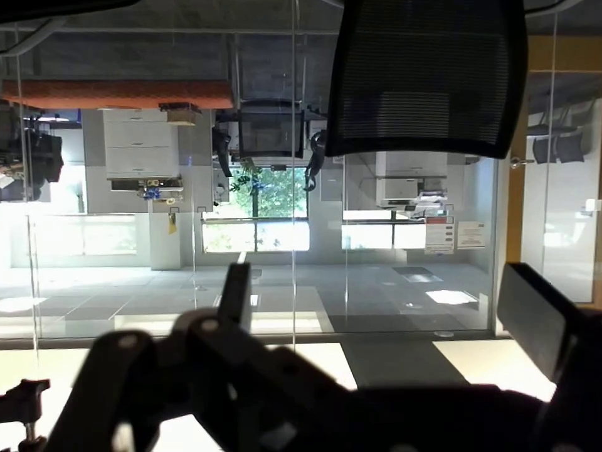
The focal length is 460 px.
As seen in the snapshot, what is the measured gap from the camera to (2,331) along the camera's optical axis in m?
3.809

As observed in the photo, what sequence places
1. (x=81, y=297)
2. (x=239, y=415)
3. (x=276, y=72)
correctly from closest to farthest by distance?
(x=239, y=415) → (x=276, y=72) → (x=81, y=297)

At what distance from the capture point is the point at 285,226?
4841 mm

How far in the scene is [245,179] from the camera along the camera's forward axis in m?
4.696

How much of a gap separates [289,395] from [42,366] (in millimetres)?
3499

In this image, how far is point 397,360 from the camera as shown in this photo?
142.24 inches

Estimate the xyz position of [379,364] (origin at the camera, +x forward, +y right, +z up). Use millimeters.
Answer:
(3543, 600, -1061)

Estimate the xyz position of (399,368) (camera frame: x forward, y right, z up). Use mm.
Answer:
(3469, 732, -1070)

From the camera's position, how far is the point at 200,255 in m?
4.902

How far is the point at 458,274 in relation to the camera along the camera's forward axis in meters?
4.471

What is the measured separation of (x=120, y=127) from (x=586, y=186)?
427.4 cm

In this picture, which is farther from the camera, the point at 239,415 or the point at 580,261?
the point at 580,261

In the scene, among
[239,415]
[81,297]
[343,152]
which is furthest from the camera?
[81,297]

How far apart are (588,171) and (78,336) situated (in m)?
4.629

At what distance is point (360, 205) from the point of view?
15.244ft

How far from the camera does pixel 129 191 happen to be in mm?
4652

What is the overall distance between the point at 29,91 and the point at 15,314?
1.974 meters

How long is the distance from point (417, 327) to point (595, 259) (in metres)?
1.638

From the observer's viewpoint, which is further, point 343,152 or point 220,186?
point 220,186

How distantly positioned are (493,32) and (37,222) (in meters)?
4.552

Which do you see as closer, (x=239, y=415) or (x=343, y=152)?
(x=239, y=415)

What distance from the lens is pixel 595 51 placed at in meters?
3.637

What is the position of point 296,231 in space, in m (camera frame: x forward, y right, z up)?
(4.728, -0.044, -0.062)
